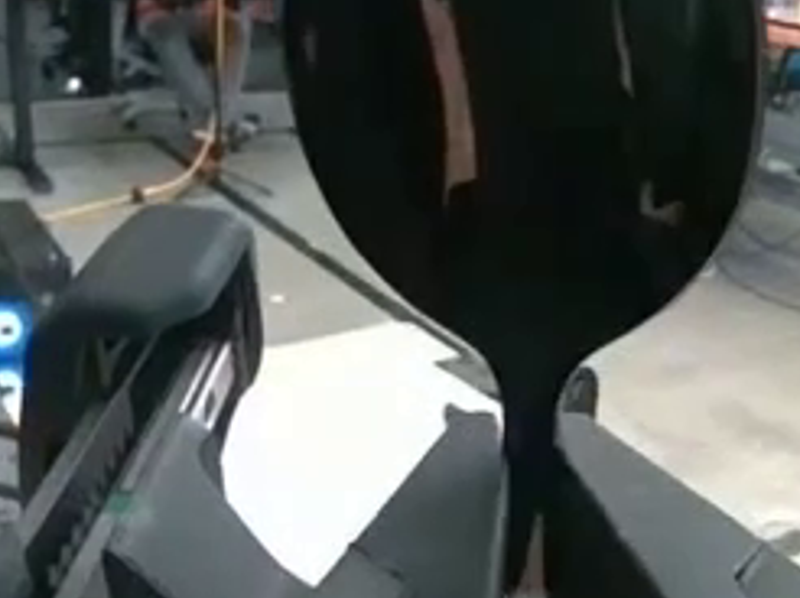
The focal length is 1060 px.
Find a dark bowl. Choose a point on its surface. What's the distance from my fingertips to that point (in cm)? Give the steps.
Where the fingertips would meet: pixel (546, 466), depth ≈ 10.9 cm
Dark bowl: pixel (525, 69), depth ≈ 9.3 cm
Forward = object depth − fingertip depth = 9.3 − 10.9 = -1.6 cm
Right of the fingertips ≈ -0.3 cm
Down from the fingertips ≈ -3.8 cm
Total distance = √(forward² + right² + down²) = √((-1.6)² + (-0.3)² + (-3.8)²) = 4.1 cm
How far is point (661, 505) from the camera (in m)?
0.083
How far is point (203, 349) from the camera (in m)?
0.191
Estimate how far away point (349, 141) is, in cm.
9.7
